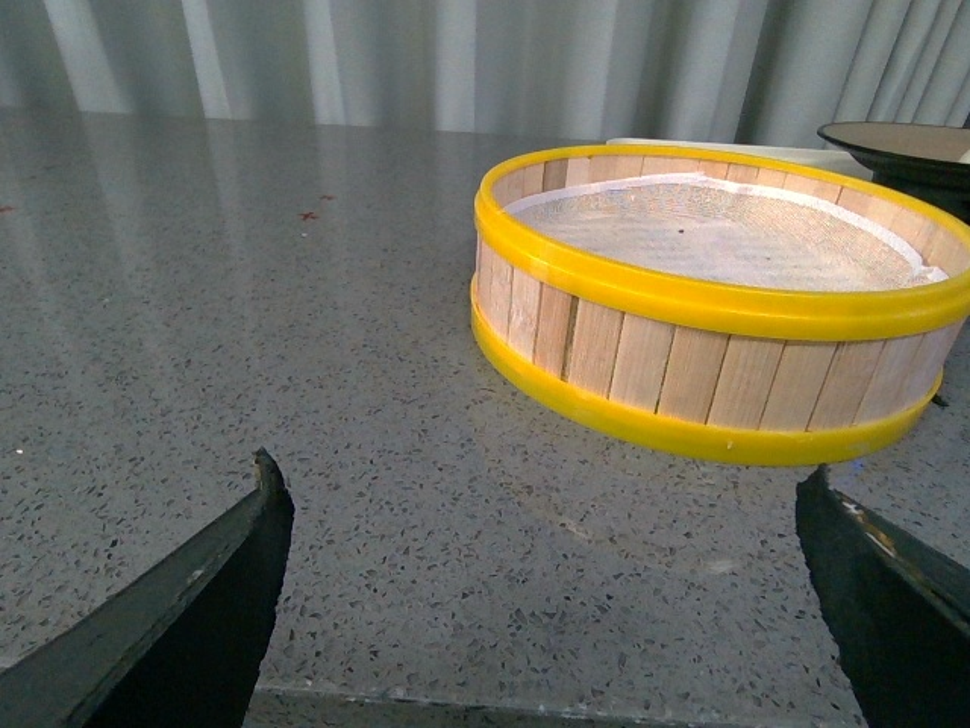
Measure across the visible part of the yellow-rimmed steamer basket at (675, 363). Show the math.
Real span: about 18.7 cm
Edge pixels: (476, 274), (955, 337)
Apparent span = sqrt((955 - 476)^2 + (337 - 274)^2) = 483 px
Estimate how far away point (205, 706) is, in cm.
7.5
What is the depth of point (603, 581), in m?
0.17
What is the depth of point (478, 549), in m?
0.18
